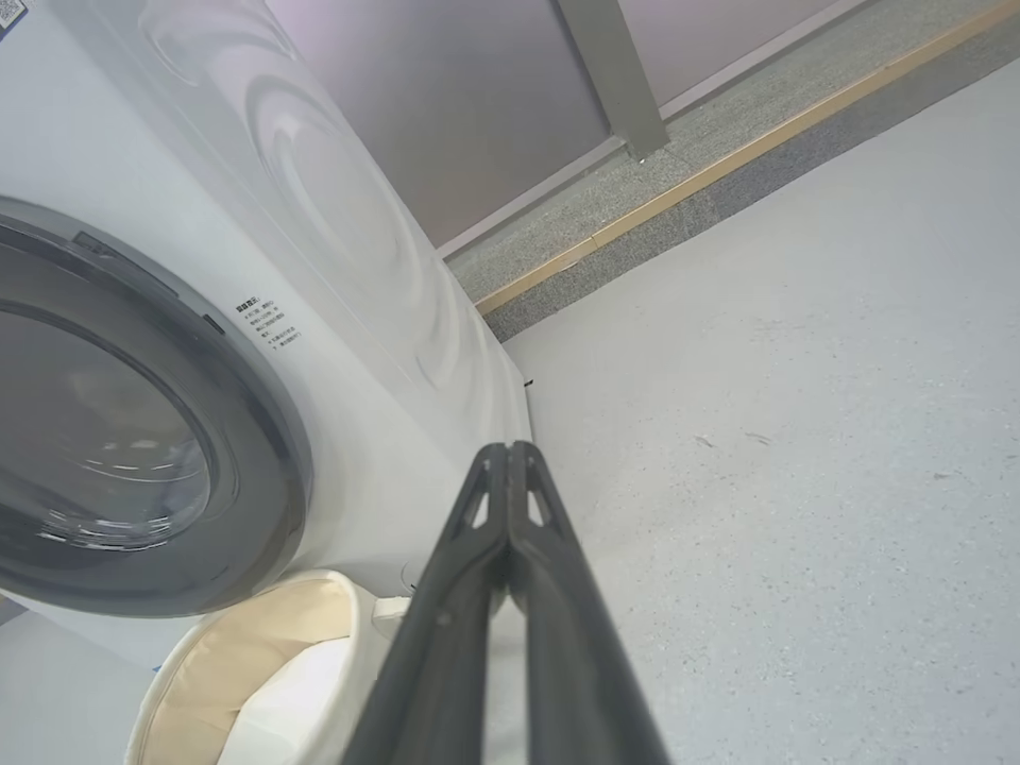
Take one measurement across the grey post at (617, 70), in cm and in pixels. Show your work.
Physical size: about 11.1 cm
Edge pixels: (591, 83), (640, 61)
Size in the image = sqrt((640 - 591)^2 + (83 - 61)^2) = 54 px
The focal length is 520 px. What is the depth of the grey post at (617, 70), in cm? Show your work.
Distance from the camera = focal length * physical size / size in the image = 520 * 11.1 / 54 = 106.9 cm
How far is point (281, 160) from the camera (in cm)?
49.1
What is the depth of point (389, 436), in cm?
49.9
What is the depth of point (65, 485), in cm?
55.0
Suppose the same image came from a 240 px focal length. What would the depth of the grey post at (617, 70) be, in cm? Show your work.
Distance from the camera = focal length * physical size / size in the image = 240 * 11.1 / 54 = 49.3 cm
